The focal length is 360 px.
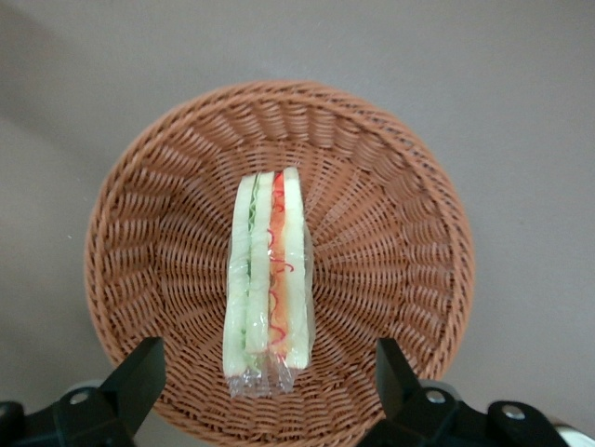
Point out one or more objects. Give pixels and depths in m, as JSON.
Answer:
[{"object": "basket", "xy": [399, 185], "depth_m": 0.281}, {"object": "sandwich", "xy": [268, 280], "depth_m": 0.221}]

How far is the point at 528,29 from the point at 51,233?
445 mm

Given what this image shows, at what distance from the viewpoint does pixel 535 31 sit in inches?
11.51

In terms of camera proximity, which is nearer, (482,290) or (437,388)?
(437,388)

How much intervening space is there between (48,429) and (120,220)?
0.203 metres

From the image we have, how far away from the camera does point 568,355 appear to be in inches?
13.17

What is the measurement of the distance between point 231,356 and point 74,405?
10.6 cm

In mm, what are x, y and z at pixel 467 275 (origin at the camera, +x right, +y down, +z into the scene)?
(122, 34, 262)

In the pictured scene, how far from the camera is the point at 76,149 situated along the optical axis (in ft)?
1.027

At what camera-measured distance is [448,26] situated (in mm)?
293

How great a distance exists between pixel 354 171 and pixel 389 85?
0.078m

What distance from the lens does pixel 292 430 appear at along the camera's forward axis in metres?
0.301

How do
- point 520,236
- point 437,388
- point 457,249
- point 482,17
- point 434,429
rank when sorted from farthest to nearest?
point 520,236 > point 482,17 > point 457,249 > point 437,388 > point 434,429

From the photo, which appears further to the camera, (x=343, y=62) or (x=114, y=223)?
(x=343, y=62)

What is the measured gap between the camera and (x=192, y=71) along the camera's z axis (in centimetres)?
30.2

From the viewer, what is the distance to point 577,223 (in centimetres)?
31.6

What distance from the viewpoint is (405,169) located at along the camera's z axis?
26.3 cm

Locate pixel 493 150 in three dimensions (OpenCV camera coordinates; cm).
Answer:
(16.6, -6.7, 30.7)
